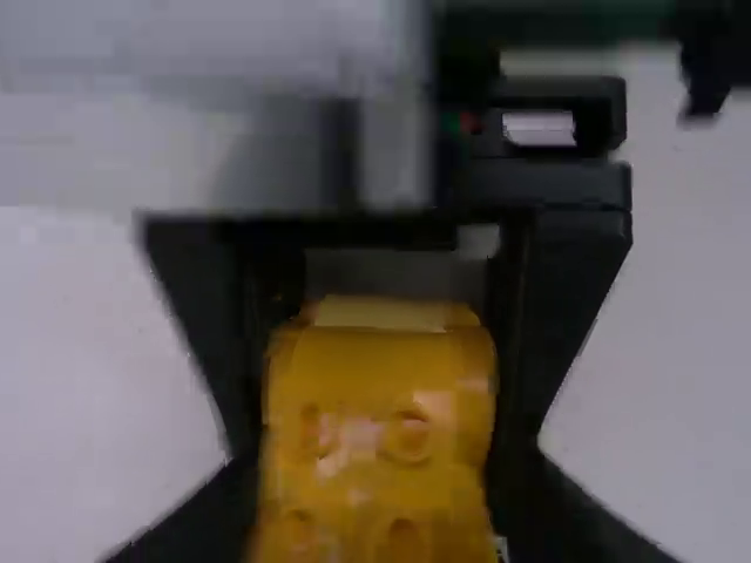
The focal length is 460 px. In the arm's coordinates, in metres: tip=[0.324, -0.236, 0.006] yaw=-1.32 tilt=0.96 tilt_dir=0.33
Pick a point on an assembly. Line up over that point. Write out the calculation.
Assembly: pixel (376, 435)
Where the gripper would land: (387, 452)
Offset right in the image ≈ 0.000 m
Offset up in the image ≈ 0.000 m
Image right, in the arm's axes = (cos(yaw), sin(yaw)) = (cos(-1.32), sin(-1.32)) = (0.248, -0.969)
Image up, in the arm's axes = (-sin(yaw), cos(yaw)) = (0.969, 0.248)
Move = offset right × image right + offset up × image up = 0.000 × (0.248, -0.969) + 0.000 × (0.969, 0.248) = (0.000, 0.000) m
Target = tip + move = (0.324, -0.236) + (0.000, 0.000) = (0.324, -0.236) m
Distance to move = √(0.000² + 0.000²) = 0.000 m
Already lined up (within 0.02 m)? 0.000 < 0.02, so yes
